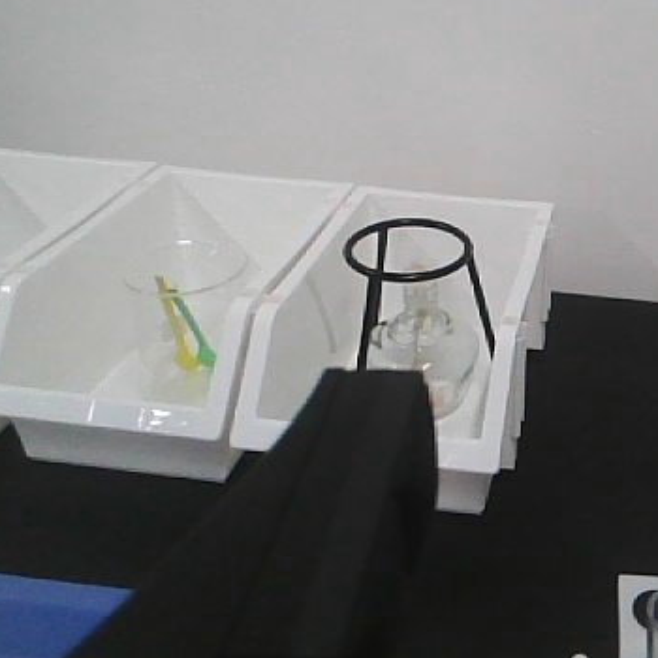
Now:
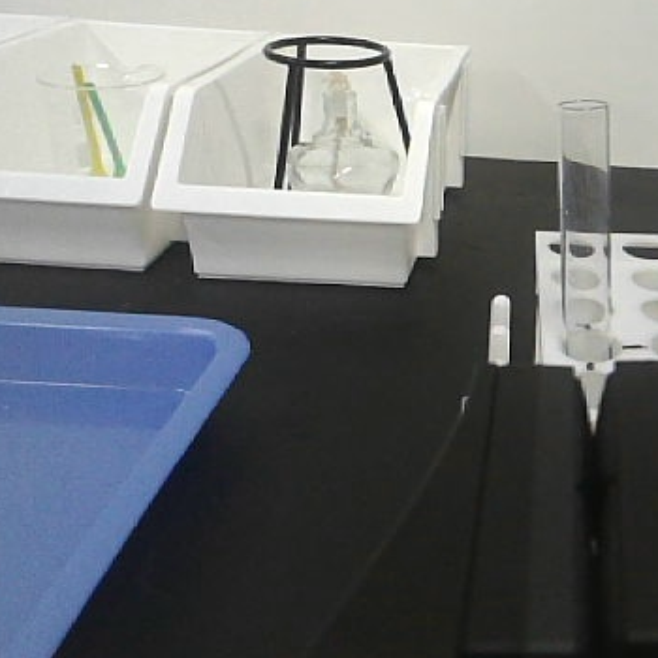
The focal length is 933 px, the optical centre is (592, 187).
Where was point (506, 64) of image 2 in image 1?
[592, 204]
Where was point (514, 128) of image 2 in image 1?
[598, 266]
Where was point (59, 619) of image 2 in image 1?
out of view
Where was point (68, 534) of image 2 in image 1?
out of view
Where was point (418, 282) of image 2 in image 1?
[496, 505]
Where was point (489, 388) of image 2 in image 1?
on the gripper
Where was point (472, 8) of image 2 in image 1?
[558, 149]
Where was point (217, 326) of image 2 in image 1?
hidden
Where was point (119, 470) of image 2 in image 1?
out of view
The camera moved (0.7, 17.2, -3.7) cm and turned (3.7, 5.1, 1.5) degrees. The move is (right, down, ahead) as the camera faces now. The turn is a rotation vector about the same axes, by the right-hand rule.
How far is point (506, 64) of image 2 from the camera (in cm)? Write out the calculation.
Match in image 1: (592, 204)
Lens distortion: small
With the camera's turn undone = (592, 204) rotated by (-3.7, -5.1, -1.5) degrees = (510, 266)
Disparity in y = 266 - 64 = 202 px
Pixels from centre = 266 - 187 = 79 px
Depth = (focal length · move down - pixels from centre · move ahead) / disparity = (933 · 17.2 - 79 · (-3.7)) / 202 = (16047.6 - (-292.3)) / 202 = 16339.9 / 202 = 80.9 cm
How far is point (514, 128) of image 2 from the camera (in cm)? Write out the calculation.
Match in image 1: (598, 266)
Lens distortion: small
With the camera's turn undone = (598, 266) rotated by (-3.7, -5.1, -1.5) degrees = (517, 328)
Disparity in y = 328 - 128 = 200 px
Pixels from centre = 328 - 187 = 141 px
Depth = (focal length · move down - pixels from centre · move ahead) / disparity = (933 · 17.2 - 141 · (-3.7)) / 200 = (16047.6 - (-521.7)) / 200 = 16569.3 / 200 = 82.8 cm
